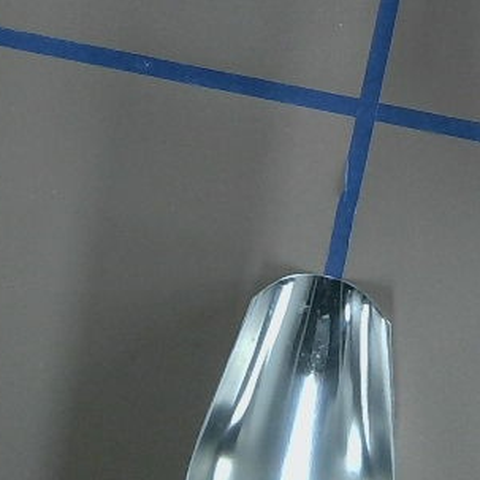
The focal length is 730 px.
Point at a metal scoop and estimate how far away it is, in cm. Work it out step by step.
Location: (293, 452)
Endpoints: (213, 402), (392, 402)
Span in the image = 392 − 213 = 179 px
Actual span ≈ 8.8 cm
Depth = focal length × actual span / span in the image = 730 × 8.8 / 179 = 35.9 cm
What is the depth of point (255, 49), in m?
0.386
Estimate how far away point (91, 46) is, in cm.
38.7
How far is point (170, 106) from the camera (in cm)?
38.6
